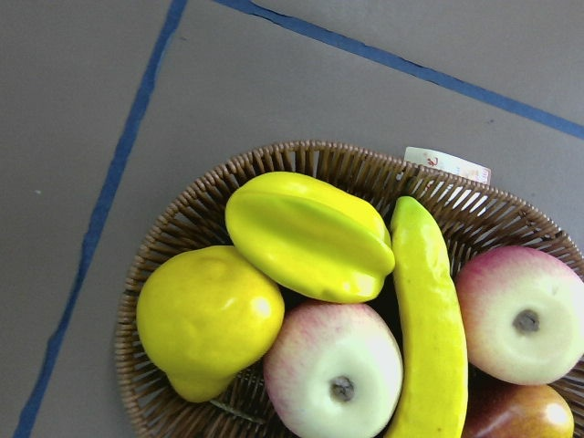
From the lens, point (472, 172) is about 12.2 inches away.
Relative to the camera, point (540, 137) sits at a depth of 12.7 inches.
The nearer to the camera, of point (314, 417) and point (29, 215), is point (314, 417).
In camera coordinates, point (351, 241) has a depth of 9.1 inches.
